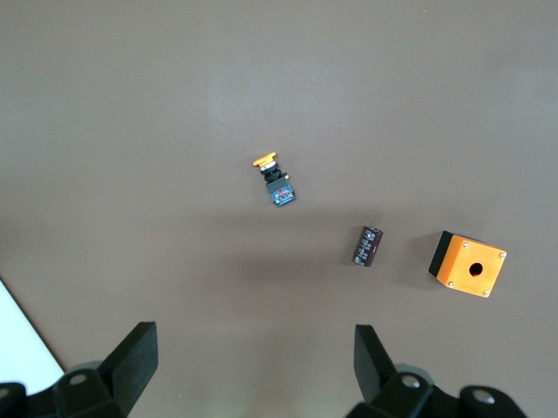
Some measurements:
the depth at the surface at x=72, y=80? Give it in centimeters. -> Its depth is about 51.5 cm.
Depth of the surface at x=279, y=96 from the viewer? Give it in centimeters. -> Roughly 51.9 cm.
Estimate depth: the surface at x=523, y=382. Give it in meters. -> Estimated at 0.611 m.
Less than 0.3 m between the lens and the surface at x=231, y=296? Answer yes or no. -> No
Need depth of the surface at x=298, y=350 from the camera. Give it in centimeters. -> About 59.9 cm from the camera.
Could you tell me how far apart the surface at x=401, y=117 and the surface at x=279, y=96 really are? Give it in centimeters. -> Around 19.3 cm.
